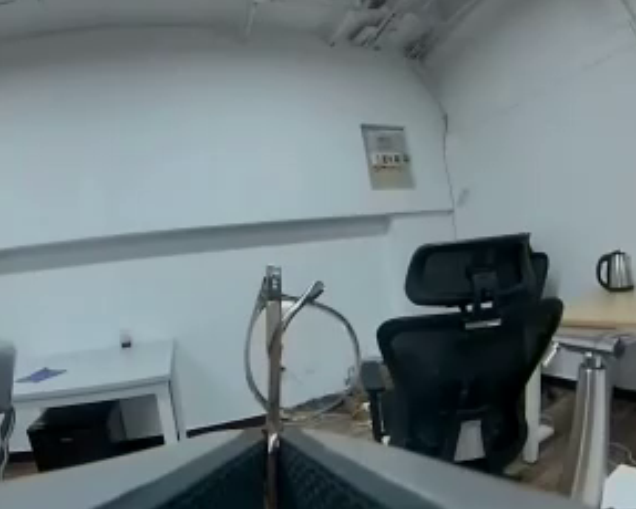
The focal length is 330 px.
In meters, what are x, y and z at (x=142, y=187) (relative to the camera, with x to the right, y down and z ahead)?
(-1.132, -0.456, 1.984)

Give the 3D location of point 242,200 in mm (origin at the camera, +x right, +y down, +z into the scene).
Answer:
(-513, -379, 2253)

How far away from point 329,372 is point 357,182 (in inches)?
59.00

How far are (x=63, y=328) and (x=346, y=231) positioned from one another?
216.0 cm

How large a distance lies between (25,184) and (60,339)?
1.054 meters

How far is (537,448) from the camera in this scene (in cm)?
141.5

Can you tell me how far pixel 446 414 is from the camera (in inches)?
38.78

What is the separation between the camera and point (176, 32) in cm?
215.8

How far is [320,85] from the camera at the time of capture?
259.3 cm

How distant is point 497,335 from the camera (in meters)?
0.829

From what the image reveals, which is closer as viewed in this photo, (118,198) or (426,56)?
(118,198)

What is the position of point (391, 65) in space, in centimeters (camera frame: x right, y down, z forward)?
(71.0, -175.5, 291.5)

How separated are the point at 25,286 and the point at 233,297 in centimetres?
141.9

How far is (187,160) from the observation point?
2.118m

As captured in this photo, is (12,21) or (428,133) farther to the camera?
(428,133)

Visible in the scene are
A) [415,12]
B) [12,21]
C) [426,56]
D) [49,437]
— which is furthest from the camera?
[426,56]

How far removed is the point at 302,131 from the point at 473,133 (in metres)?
1.472

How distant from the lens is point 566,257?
209.6 centimetres

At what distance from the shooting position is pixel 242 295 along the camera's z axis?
227.3 cm

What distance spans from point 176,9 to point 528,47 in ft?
8.493

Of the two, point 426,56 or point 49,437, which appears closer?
point 49,437

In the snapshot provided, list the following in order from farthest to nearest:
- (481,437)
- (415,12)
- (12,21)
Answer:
(415,12) → (12,21) → (481,437)

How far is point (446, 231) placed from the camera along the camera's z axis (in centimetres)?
295.4
